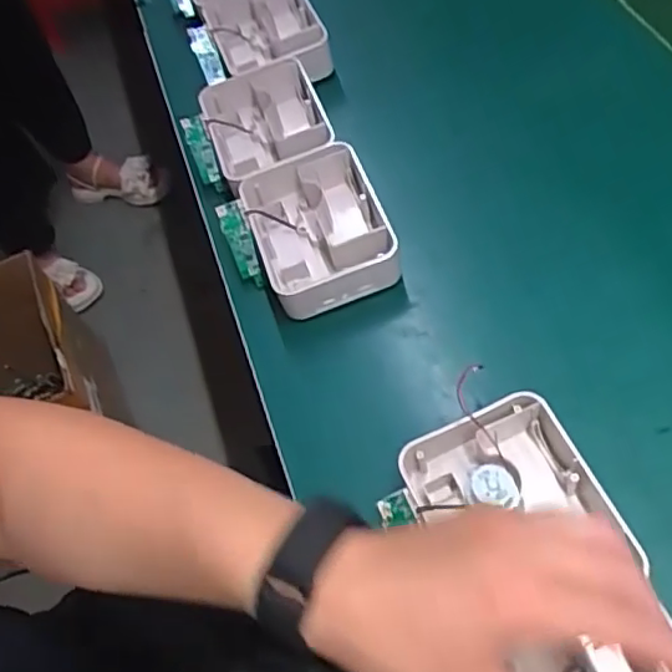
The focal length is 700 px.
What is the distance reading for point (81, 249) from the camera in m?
1.653

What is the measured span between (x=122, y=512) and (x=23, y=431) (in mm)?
72

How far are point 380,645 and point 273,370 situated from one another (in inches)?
13.81

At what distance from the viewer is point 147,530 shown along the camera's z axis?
35.4 centimetres

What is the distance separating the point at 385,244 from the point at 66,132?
1302mm

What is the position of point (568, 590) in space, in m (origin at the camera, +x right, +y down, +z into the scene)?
(0.090, 0.099, 0.272)

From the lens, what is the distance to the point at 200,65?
68.9 cm

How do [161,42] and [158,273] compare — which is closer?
[161,42]

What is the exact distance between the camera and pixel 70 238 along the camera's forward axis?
1644 mm

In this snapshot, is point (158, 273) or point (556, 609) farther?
point (158, 273)

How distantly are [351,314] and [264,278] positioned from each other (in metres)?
0.074

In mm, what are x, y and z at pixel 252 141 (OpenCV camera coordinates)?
(-77, -179, 643)

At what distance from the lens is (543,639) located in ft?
0.890

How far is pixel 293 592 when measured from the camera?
297 millimetres

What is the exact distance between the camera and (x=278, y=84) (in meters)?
0.642

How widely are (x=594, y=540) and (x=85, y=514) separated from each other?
247mm

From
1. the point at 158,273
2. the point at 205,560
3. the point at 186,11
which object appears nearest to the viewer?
the point at 205,560

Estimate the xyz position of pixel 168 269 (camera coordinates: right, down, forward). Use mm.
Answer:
(-396, -158, 1655)

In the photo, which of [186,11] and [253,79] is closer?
[253,79]

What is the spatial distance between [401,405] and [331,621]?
1.080 feet

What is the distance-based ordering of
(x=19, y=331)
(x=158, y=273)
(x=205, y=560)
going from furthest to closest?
(x=158, y=273) > (x=19, y=331) > (x=205, y=560)

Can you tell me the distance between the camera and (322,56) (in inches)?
25.82

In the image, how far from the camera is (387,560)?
0.968 feet
